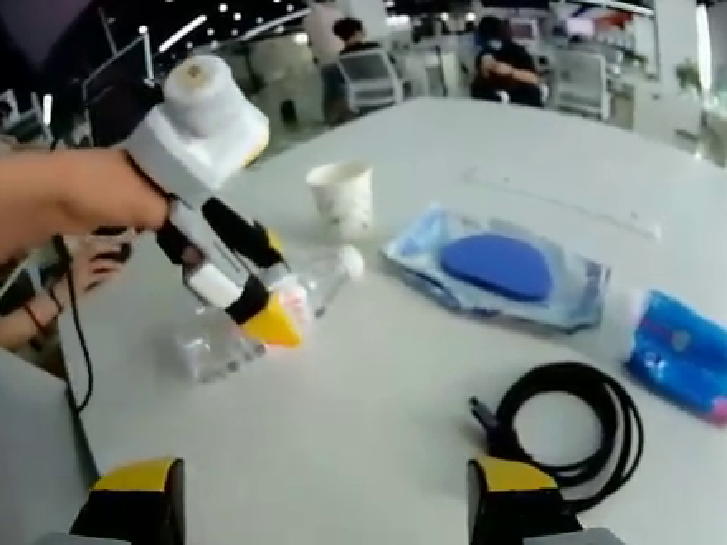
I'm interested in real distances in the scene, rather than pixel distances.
> How far is point 210,217 located from point 197,476? Answer in a sentence.
The segment joining point 210,217 and point 197,476 has a length of 19.1 cm.
> Is point 108,289 nearer the camera than point 517,430, or is it the reverse? Answer in a sentence.
In the depth comparison of point 108,289 and point 517,430, the closer one is point 517,430.
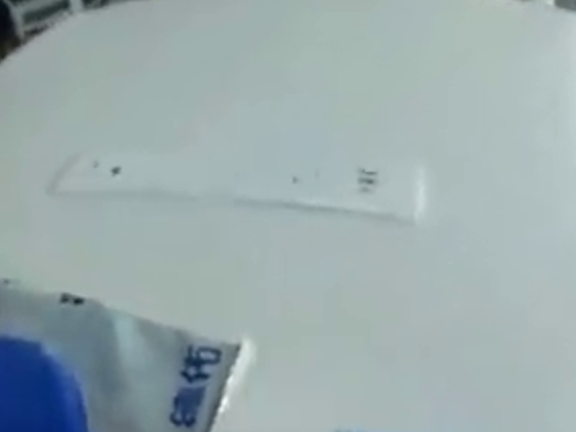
> How far is point 351,312 located from point 154,177? Answer in a sentence.
The segment joining point 351,312 and point 154,177 has a length of 19.0 cm.
> Is point 154,177 nearer the camera than point 339,41, or is it the reverse? Answer in a sentence.
In the depth comparison of point 154,177 and point 339,41, the closer one is point 154,177.
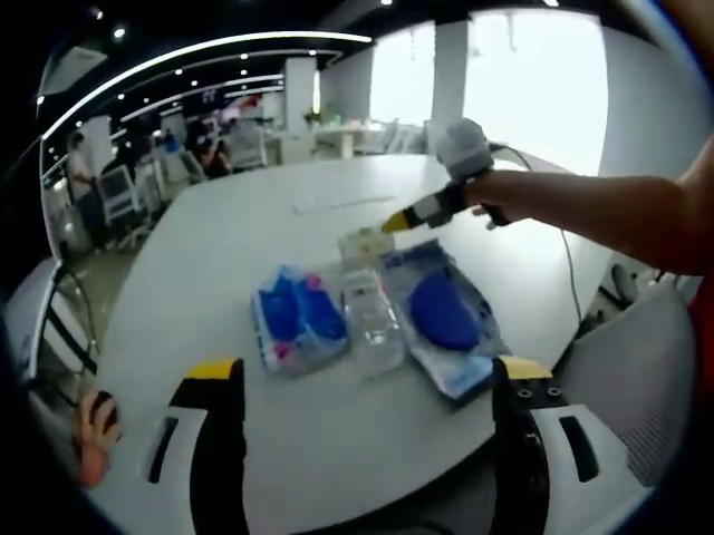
> How far is point 536,157 located from point 426,81? Answer in a sentence.
The segment joining point 536,157 and point 426,81 has a length of 204.4 cm.
> Is point 536,157 nearer the camera than point 426,81, or is it the reverse? Answer in a sentence.
In the depth comparison of point 536,157 and point 426,81, the closer one is point 536,157.
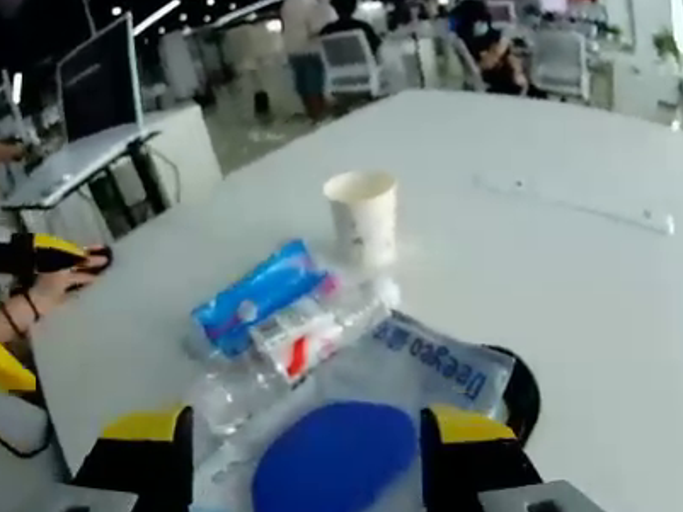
> How far is point 275,242 located from point 525,324? Answer in a sentence.
The segment joining point 275,242 and point 525,324 has a length of 30.0 cm.
> Is point 125,400 nearer the camera than point 576,97, or is it the reverse? Answer in a sentence.
In the depth comparison of point 125,400 and point 576,97, the closer one is point 125,400.
